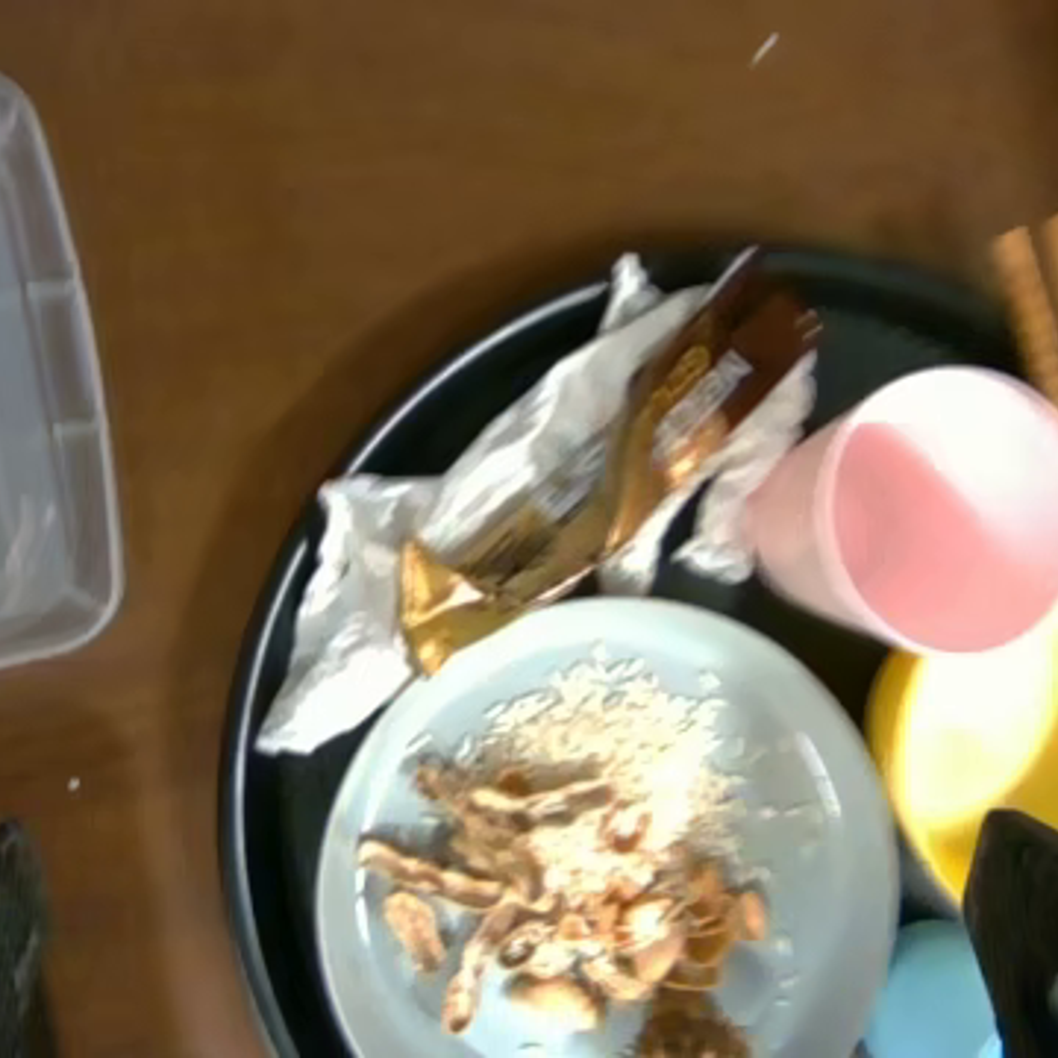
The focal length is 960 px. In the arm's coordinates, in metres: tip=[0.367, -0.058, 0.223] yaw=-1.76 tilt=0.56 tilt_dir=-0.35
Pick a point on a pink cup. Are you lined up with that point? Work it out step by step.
Pink cup: at (927, 512)
Going straight down, the gripper lands at: (446, 701)
Gap right in the image ~ 0.148 m
Gap up in the image ~ 0.060 m
Image right, in the arm's axes = (cos(yaw), sin(yaw)) = (cos(-1.76), sin(-1.76)) = (-0.188, -0.982)
Image up, in the arm's axes = (-sin(yaw), cos(yaw)) = (0.982, -0.188)
Move = gap right * image right + gap up * image up = 0.148 * (-0.188, -0.982) + 0.060 * (0.982, -0.188) = (0.031, -0.157) m
Target = tip + move = (0.367, -0.058) + (0.031, -0.157) = (0.398, -0.215) m
Length of the move = sqrt(0.031**2 + (-0.157)**2) = 0.160 m
Lined up (within 0.02 m)? 0.160 >= 0.02, so no
